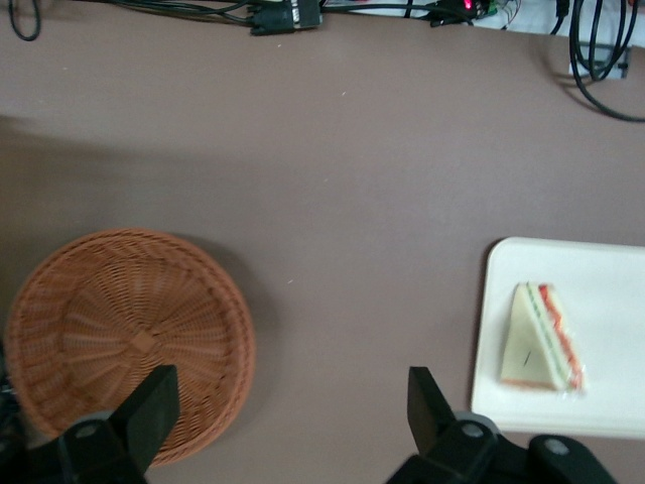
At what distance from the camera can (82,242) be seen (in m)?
0.451

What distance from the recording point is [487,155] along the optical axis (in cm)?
52.1

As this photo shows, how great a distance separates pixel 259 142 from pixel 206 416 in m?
0.356

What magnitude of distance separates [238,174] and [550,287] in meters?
0.448

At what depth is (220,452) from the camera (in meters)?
0.530

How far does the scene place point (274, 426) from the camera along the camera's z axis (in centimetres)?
53.1

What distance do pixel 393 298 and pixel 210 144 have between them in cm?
31.5

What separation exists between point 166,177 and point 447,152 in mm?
370

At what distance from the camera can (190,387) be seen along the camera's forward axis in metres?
0.509

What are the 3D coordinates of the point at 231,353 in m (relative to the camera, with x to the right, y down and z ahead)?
(-0.120, 0.135, 0.498)

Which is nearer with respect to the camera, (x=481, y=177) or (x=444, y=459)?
(x=444, y=459)

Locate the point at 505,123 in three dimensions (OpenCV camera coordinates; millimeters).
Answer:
(240, -165, 519)

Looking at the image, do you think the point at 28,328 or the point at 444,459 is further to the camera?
the point at 28,328

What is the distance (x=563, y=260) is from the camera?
0.533m

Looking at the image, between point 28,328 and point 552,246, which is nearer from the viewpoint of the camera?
point 28,328

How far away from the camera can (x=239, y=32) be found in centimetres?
49.7

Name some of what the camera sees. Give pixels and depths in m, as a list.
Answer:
- white triangular wedge (541,338): 0.480 m

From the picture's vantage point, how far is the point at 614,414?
0.552m
